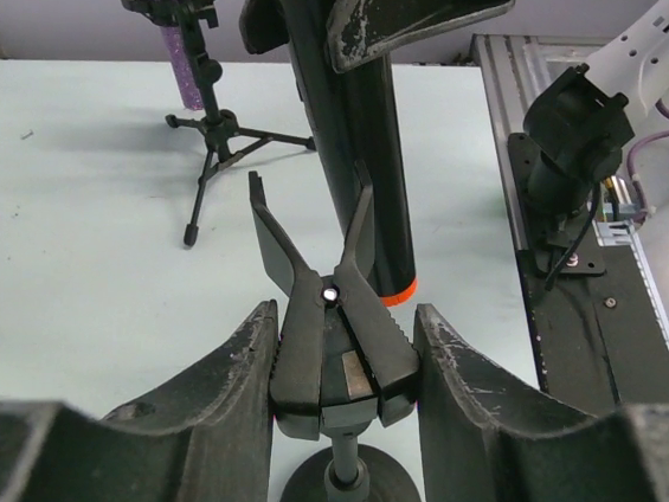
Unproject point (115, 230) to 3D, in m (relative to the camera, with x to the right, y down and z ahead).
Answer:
(-0.232, -0.022, 0.551)

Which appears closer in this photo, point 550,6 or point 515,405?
point 515,405

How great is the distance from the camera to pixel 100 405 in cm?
44.3

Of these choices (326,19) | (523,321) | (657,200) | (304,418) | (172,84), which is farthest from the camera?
(172,84)

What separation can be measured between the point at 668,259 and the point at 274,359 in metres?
0.525

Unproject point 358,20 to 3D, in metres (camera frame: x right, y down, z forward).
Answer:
(0.007, -0.070, 0.155)

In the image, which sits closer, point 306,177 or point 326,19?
point 326,19

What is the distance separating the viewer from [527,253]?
0.514 meters

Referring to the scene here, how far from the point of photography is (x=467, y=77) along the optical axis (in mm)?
683

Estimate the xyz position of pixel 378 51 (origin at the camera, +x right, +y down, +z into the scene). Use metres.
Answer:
(0.014, -0.065, 0.165)

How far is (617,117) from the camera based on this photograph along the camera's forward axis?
0.410 m

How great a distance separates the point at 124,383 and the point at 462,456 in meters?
0.435

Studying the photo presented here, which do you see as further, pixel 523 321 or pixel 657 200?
pixel 657 200

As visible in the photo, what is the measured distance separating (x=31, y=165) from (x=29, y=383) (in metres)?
0.279

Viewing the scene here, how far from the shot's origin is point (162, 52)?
0.772 m

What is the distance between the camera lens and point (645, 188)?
22.02 inches

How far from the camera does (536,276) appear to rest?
19.61 inches

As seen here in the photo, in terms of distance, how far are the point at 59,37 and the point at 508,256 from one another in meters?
0.708

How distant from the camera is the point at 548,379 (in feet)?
1.439

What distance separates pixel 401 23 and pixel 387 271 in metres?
0.122

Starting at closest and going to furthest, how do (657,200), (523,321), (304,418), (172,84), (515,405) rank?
(515,405), (304,418), (523,321), (657,200), (172,84)

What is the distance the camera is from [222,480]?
2.85 inches

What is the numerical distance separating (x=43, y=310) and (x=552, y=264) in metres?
0.495
